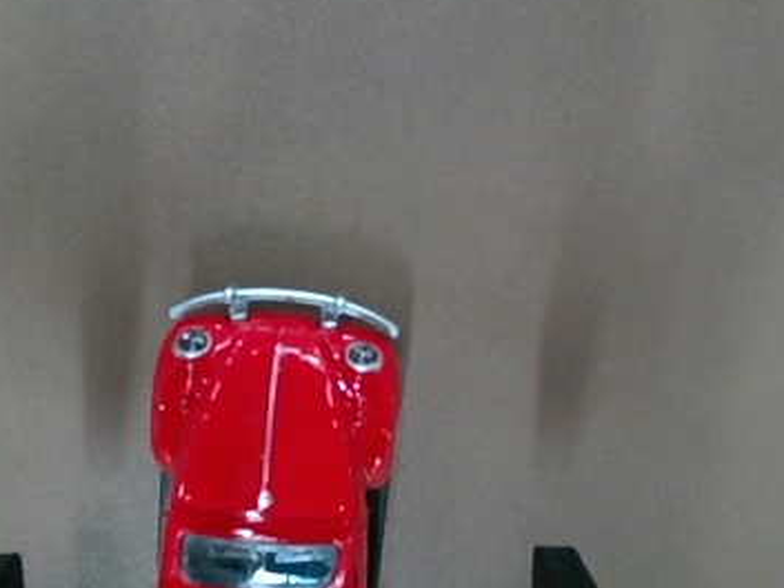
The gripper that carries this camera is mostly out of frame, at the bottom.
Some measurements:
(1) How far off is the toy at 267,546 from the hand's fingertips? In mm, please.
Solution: 27 mm, roughly.
